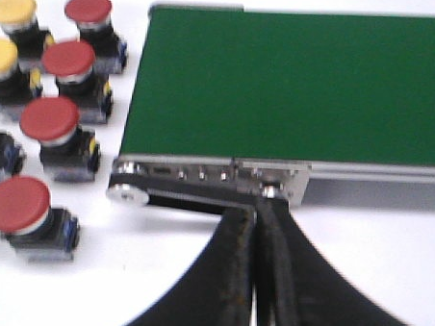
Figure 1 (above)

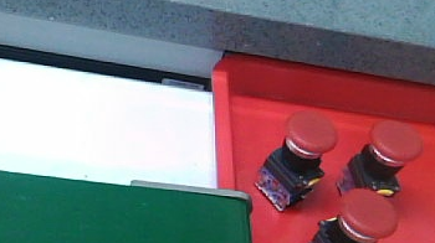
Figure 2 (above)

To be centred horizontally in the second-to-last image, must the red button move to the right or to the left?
right

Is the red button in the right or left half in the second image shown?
right

